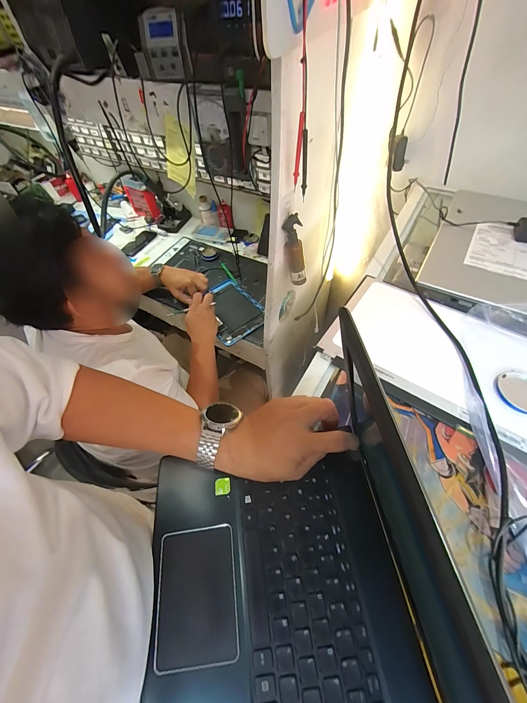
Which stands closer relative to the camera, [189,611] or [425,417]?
[189,611]

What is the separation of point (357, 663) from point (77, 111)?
118.1 centimetres

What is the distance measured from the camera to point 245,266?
1021mm

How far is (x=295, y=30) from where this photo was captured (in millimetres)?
365

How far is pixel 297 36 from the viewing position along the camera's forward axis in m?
0.377

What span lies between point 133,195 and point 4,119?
424 mm

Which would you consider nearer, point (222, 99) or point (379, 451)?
point (379, 451)

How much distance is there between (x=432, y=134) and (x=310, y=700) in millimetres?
1023

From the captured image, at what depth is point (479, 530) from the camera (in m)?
0.316

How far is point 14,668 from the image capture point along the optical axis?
163 mm

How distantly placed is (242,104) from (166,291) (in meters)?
0.577

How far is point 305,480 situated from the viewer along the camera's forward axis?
1.100ft

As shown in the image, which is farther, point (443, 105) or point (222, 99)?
point (443, 105)

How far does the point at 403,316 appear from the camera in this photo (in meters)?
0.479

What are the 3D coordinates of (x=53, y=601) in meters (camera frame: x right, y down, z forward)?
(-0.152, 0.181, 0.200)

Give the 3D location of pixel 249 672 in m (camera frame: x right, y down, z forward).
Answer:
(-0.012, 0.293, 0.252)

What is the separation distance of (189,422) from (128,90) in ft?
2.434

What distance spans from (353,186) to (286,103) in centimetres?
46.1

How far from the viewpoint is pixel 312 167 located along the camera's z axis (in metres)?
0.680

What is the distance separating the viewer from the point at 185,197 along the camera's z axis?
1105mm

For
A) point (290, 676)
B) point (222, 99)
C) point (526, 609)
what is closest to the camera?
point (290, 676)

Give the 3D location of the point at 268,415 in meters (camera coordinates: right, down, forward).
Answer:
(0.006, 0.074, 0.318)

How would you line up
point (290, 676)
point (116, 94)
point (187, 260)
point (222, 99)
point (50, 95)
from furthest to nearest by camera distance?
point (187, 260)
point (50, 95)
point (116, 94)
point (222, 99)
point (290, 676)
